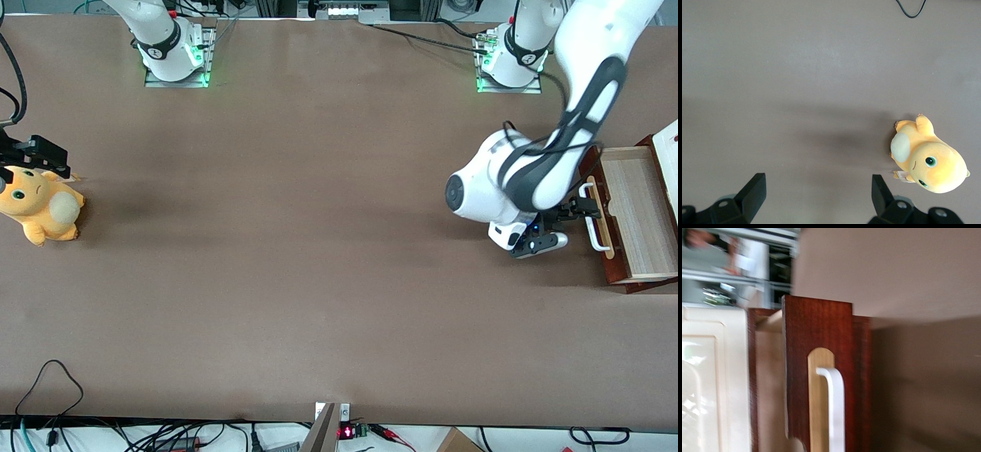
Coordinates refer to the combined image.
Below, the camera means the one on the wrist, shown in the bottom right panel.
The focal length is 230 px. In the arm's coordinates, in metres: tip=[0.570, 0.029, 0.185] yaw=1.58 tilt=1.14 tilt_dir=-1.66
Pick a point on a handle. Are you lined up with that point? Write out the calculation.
Handle: pixel (836, 440)
Spot straight below the gripper: (970, 414)
Offset right in the image ≈ -0.032 m
Offset up in the image ≈ -0.014 m
Image right, in the arm's axes = (cos(yaw), sin(yaw)) = (cos(1.58), sin(1.58)) = (-0.009, 1.000)
Image up, in the arm's axes = (-sin(yaw), cos(yaw)) = (-1.000, -0.009)
Move = offset right × image right + offset up × image up = -0.032 × (-0.009, 1.000) + (-0.014) × (-1.000, -0.009) = (0.014, -0.032) m
New position = tip + move = (0.570, 0.029) + (0.014, -0.032) = (0.584, -0.003) m
Length of the move = √(0.014² + (-0.032)²) = 0.035 m
Lined up (within 0.02 m)? 0.035 ≥ 0.02, so no
